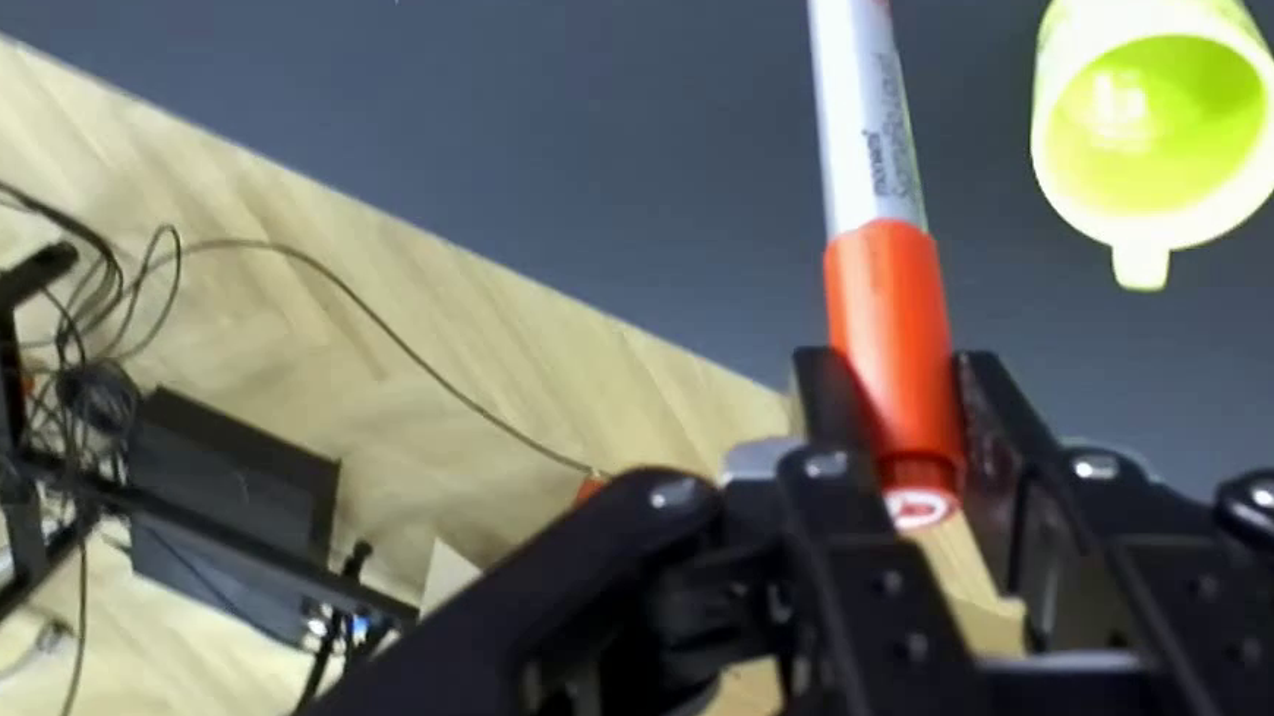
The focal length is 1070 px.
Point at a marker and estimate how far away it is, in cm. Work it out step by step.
Location: (885, 296)
Opposite edges: (828, 225), (922, 211)
Size in pixels = √((922 − 828)² + (225 − 211)²) = 95 px
Actual size ≈ 1.6 cm
Depth = focal length × actual size / size in pixels = 1070 × 1.6 / 95 = 18.0 cm
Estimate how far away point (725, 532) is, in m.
0.123
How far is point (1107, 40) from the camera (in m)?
0.366
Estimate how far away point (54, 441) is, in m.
1.872
